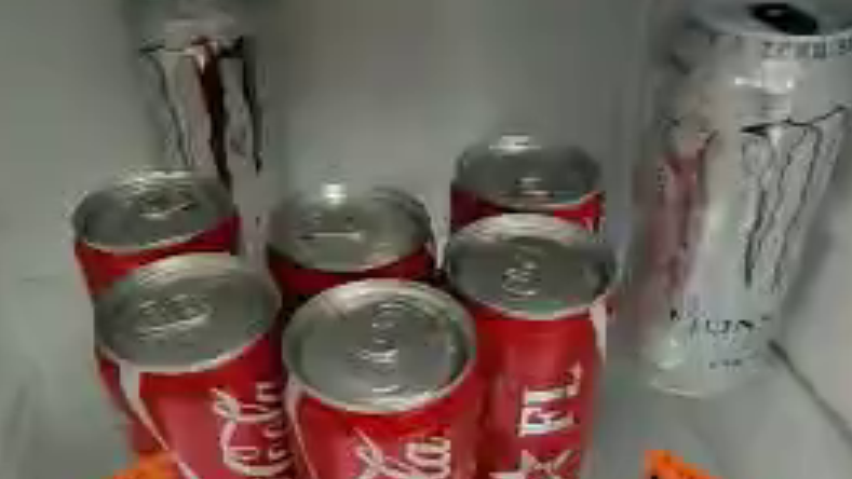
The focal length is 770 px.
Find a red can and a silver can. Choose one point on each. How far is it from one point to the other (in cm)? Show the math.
Red can: at (383, 409), depth ≈ 19.2 cm
Silver can: at (756, 85), depth ≈ 24.7 cm
Gap across the image ≈ 15.3 cm
Depth gap = 24.7 - 19.2 = 5.5 cm
Total distance = sqrt(gap across the image^2 + depth gap^2) = sqrt(15.3^2 + 5.5^2) = 16.3 cm
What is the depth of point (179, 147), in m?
0.34
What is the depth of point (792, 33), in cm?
24.2
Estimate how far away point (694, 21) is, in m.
0.26
